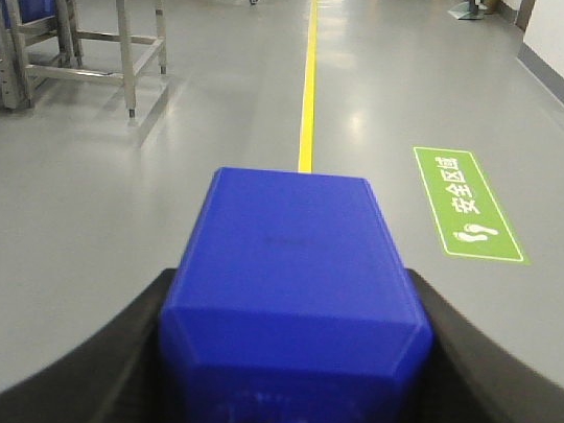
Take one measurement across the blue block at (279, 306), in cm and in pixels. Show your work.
True span ≈ 4.6 cm
Endpoints: (163, 306), (421, 306)
Apparent span = 421 - 163 = 258 px
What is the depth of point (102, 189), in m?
1.87
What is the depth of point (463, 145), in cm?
242.7
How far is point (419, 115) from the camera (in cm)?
268.5
